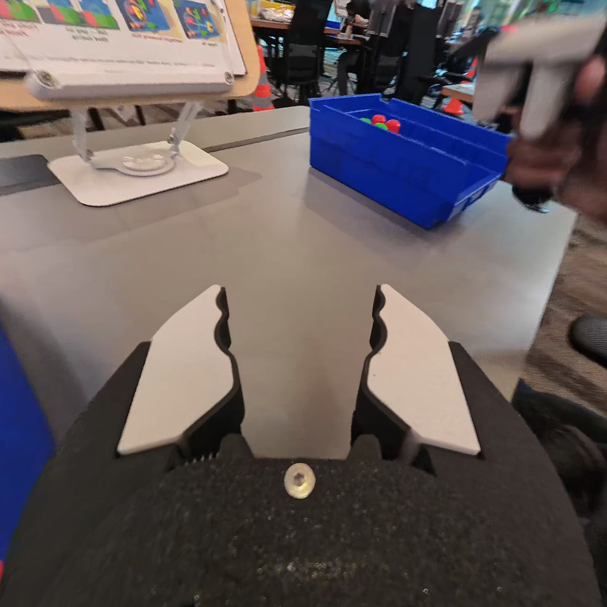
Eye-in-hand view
The camera sees the spot at [351, 7] at a depth of 2941 mm.
Weighing the grey table at [262, 236] against the spot at [271, 22] for camera distance, the nearer is the grey table at [262, 236].
The straight-line distance between the instruction stand at [131, 164] and the grey table at [262, 236] is 256 mm.
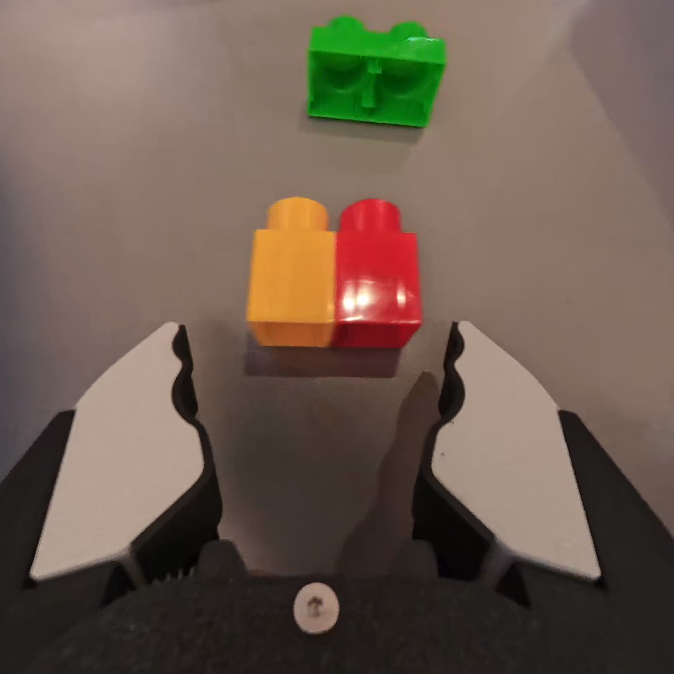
The camera sees the green block at [376, 76] at a depth of 182 mm.
Weighing the spot at [600, 622] against the yellow block at [290, 282] for camera distance, the nearer is the spot at [600, 622].
The straight-line distance between the yellow block at [290, 282] and the spot at [307, 313] is 14 mm.
